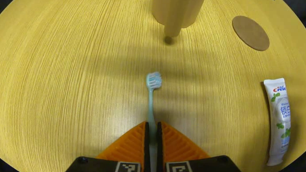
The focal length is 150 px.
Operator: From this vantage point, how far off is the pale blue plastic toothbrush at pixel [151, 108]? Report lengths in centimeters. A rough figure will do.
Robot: Around 15 cm.
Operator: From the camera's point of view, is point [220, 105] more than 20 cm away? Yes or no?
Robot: No
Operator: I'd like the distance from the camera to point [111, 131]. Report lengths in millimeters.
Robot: Point [111, 131] sits about 144 mm away.
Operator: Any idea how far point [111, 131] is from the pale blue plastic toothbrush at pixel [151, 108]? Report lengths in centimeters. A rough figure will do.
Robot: Around 5 cm.
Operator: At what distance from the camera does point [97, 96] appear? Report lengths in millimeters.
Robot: Approximately 155 mm.
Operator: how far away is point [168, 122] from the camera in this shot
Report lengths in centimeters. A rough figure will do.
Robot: The depth is 15 cm.
